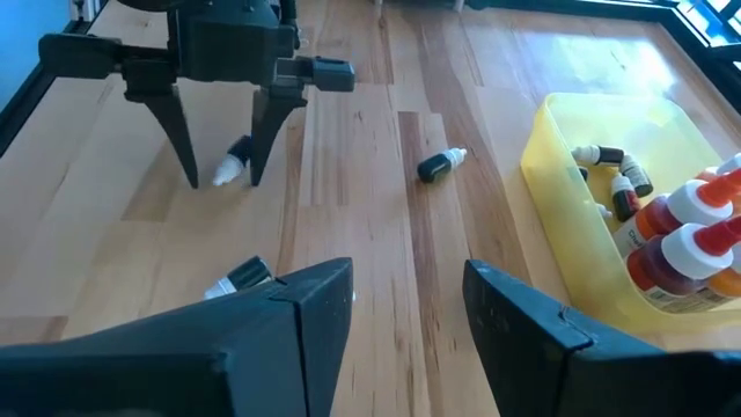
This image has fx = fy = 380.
To set a sponge in the same half of the image as the part of the yellow tray near (x=642, y=125), should the robot put it in the left or right half?
right
Which image half, left or right, should the arm drop a lid in so it is on the other side from the white cap near (x=696, y=264)?
left
